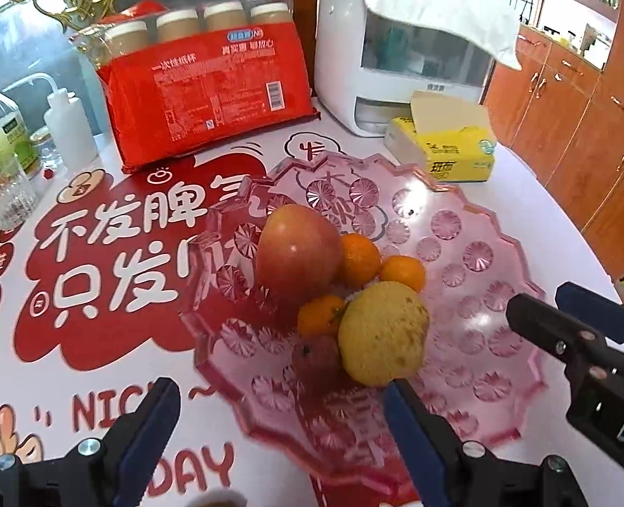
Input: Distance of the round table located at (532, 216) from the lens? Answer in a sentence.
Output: From the viewpoint of this photo, the round table located at (532, 216) is 15.9 inches away.
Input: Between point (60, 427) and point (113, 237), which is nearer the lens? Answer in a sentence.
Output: Between point (113, 237) and point (60, 427), the one more in the foreground is point (60, 427).
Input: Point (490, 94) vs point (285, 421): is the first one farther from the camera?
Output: yes
